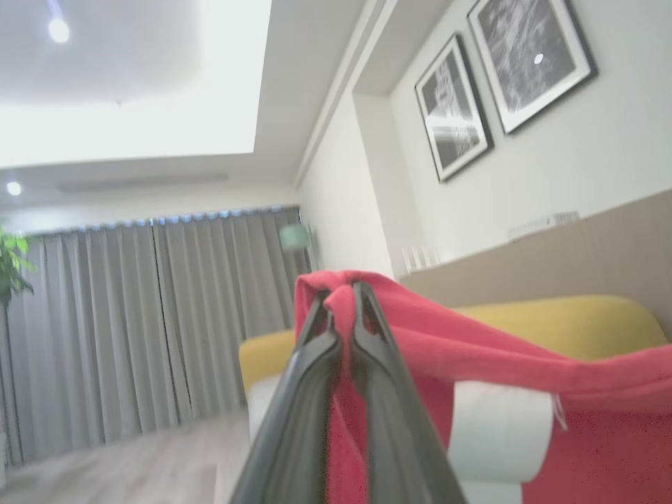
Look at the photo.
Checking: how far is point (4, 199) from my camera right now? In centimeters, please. Somewhere near 304.6 cm.
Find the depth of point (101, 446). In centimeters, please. About 291.0 cm.
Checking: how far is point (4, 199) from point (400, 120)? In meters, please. It's about 3.515 m.
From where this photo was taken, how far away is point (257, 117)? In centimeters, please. Its depth is about 274.6 cm.
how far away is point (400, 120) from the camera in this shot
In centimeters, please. It's about 224.3 cm away.
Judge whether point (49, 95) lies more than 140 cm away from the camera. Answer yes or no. yes
